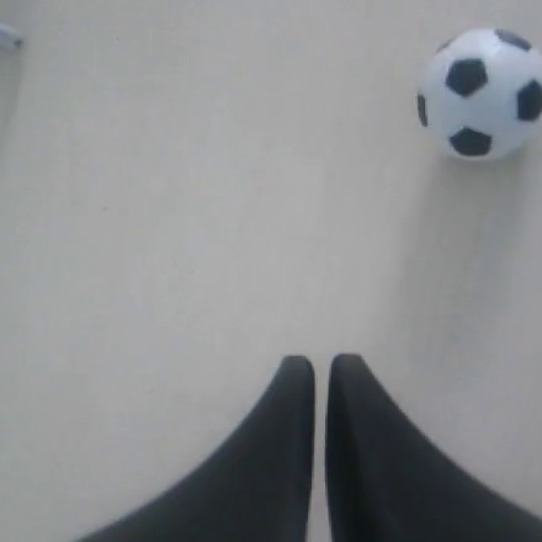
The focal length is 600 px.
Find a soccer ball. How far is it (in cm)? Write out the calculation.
Position in the image: (482, 94)
Edges: (424, 74), (541, 113)
Size in the image = √((541 - 424)² + (113 - 74)²) = 123 px
Physical size ≈ 3.1 cm
Depth = focal length × physical size / size in the image = 600 × 3.1 / 123 = 15.1 cm
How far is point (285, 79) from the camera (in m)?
0.218
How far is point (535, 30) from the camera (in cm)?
17.7
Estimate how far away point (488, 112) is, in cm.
15.0
